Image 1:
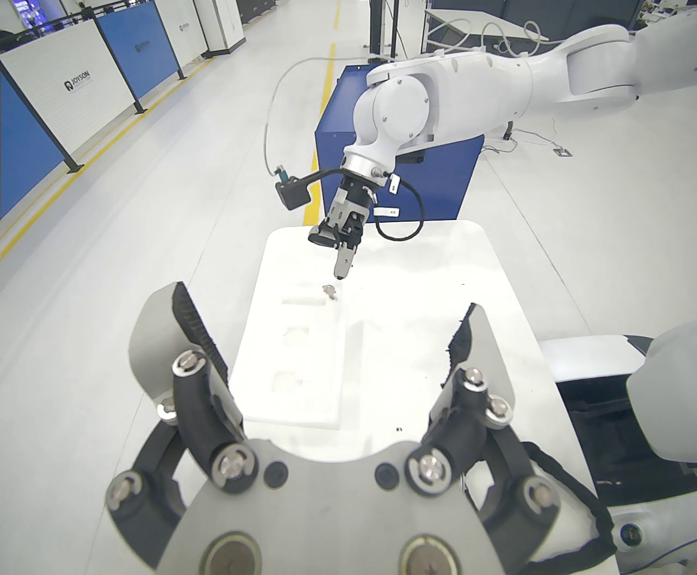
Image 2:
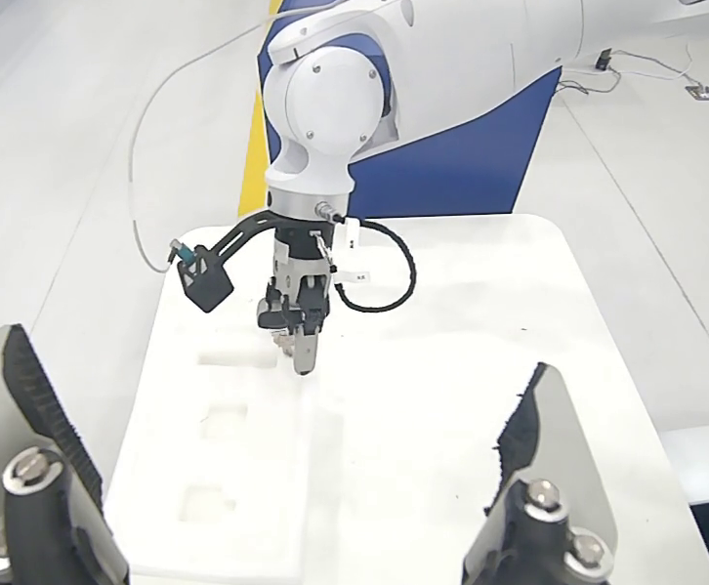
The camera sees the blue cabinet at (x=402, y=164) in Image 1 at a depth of 66.3cm.
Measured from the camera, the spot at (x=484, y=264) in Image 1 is 62.8cm away.
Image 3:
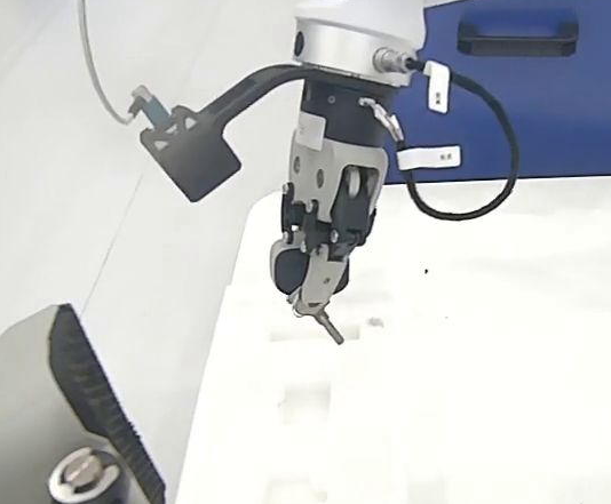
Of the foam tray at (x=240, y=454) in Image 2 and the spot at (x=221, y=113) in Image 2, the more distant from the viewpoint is the spot at (x=221, y=113) in Image 2.
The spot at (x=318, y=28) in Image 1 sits 477.8cm from the camera.
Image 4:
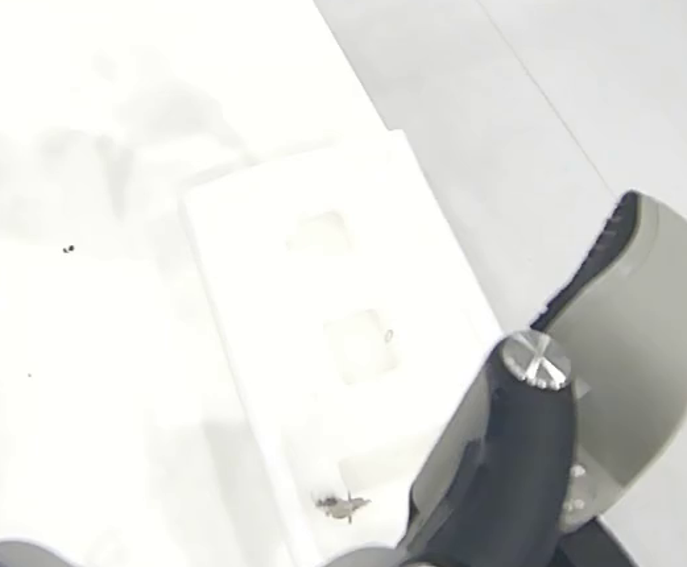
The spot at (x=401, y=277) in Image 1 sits 62.6cm from the camera.
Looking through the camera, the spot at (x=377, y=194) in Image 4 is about 54.0cm away.
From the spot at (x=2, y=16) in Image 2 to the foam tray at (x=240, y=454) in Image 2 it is 431.9cm.
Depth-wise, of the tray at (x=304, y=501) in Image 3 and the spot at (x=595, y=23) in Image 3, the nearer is the tray at (x=304, y=501) in Image 3.
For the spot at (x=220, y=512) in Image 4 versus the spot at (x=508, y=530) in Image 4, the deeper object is the spot at (x=220, y=512) in Image 4.
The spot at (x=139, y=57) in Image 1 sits 324.0cm from the camera.
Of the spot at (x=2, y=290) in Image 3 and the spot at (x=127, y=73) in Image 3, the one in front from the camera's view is the spot at (x=2, y=290) in Image 3.
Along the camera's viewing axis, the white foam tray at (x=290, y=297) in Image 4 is 50.7cm out.
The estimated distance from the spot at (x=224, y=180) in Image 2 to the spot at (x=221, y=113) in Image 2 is 51.6cm.
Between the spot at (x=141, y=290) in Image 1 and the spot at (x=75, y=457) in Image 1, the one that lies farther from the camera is the spot at (x=141, y=290) in Image 1.
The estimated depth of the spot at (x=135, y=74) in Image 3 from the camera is 246.8cm.
